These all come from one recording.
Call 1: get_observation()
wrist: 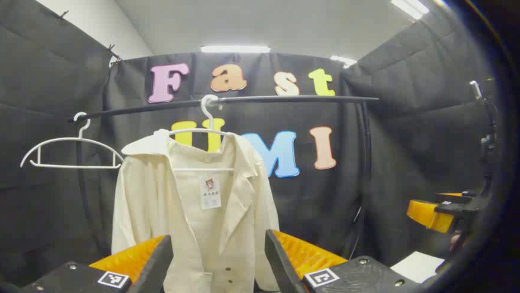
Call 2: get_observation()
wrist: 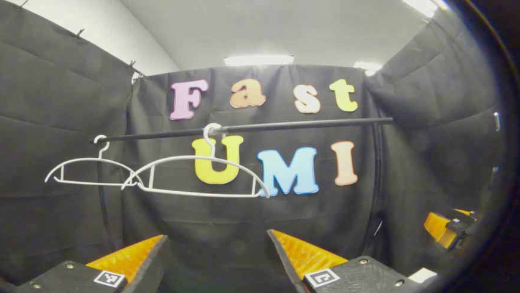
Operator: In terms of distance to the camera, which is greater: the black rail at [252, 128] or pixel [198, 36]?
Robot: pixel [198, 36]
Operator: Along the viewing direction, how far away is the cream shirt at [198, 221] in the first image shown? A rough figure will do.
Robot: 428 millimetres
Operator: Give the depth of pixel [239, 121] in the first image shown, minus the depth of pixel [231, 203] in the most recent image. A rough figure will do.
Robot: 155 millimetres
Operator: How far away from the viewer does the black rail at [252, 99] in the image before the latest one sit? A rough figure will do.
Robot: 453 millimetres
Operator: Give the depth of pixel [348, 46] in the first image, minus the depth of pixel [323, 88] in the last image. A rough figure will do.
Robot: 1415 millimetres
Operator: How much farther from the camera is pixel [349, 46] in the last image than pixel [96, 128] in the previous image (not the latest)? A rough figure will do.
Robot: 1482 millimetres
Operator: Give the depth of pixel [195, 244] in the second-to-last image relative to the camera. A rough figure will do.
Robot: 332 millimetres
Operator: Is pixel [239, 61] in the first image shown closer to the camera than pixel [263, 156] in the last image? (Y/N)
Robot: N
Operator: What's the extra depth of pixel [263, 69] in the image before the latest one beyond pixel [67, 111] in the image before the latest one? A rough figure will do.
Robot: 657 millimetres
